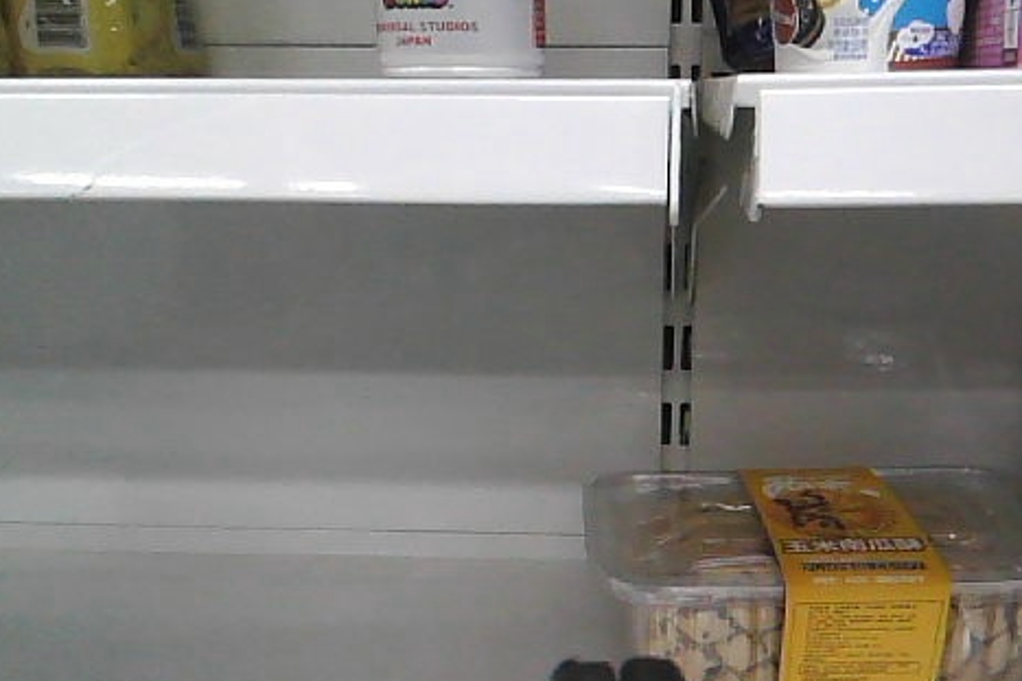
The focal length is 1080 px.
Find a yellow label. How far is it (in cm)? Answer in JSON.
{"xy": [865, 574], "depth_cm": 47.3}
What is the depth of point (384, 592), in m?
0.669
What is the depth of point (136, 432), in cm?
70.3
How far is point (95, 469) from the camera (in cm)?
71.4
